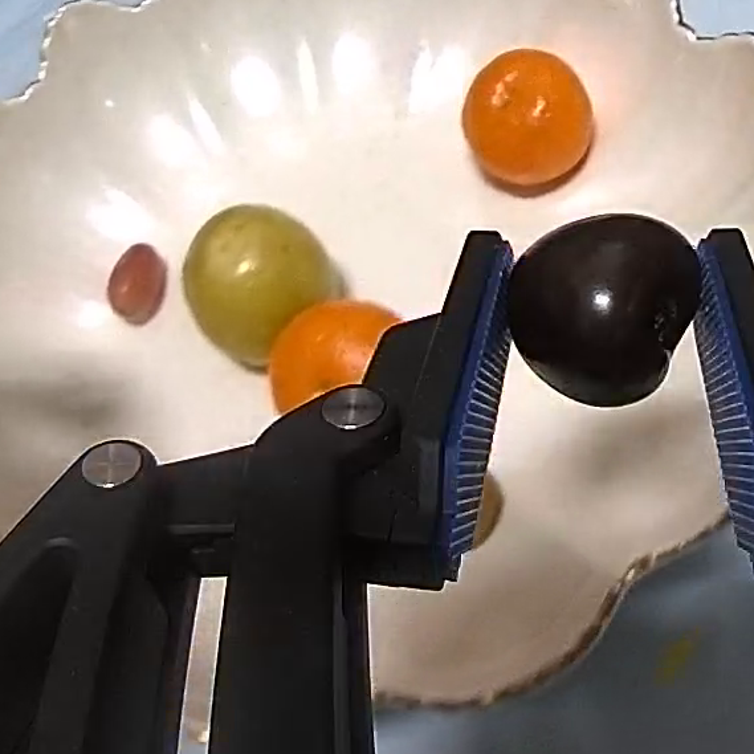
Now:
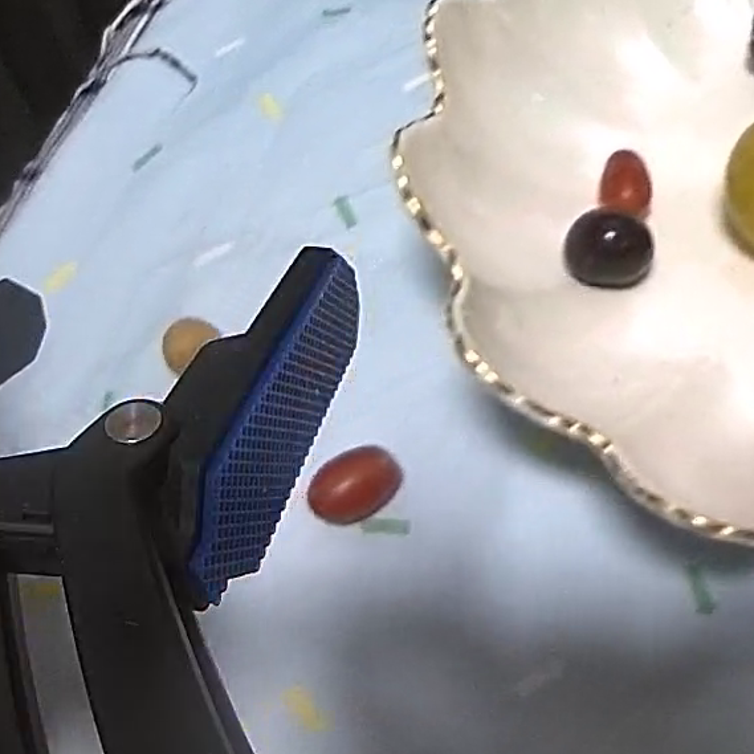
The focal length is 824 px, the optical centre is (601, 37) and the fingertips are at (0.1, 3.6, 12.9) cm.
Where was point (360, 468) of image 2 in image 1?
out of view
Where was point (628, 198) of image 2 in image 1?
[126, 293]
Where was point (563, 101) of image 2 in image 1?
[84, 196]
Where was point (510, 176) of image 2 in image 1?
[21, 276]
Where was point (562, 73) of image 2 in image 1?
[84, 168]
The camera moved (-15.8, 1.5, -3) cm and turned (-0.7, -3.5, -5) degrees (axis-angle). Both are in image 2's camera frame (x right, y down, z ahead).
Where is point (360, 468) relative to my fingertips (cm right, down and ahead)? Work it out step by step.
Match in image 1: out of view, so can't triangulate
Estimated depth ≈ 20.0 cm
Right of the camera ≈ -6.7 cm
Down from the camera ≈ 12.0 cm
From the fingertips = (right, down, depth) − fingertips = (-6.7, 12.0, 20.0) − (0.1, 3.6, 12.9) = (-6.8, 8.4, 7.1) cm
Would closing now pinch that exact spot? no
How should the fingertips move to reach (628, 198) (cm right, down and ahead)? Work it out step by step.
Match in image 1: (126, 293)
Lens distortion: too large to triangulate
Estimated depth ≈ 26.8 cm
Right of the camera = (x − centre x) × depth ÷ focal length = (628 − 601) × 26.8 ÷ 824 = 0.9 cm
Down from the camera = (y − centre y) × depth ÷ focal length = (198 − 37) × 26.8 ÷ 824 = 5.2 cm
From the fingertips = (right, down, depth) − fingertips = (0.9, 5.2, 26.8) − (0.1, 3.6, 12.9) = (0.8, 1.6, 13.9) cm
Would closing now pinch that exact spot? no
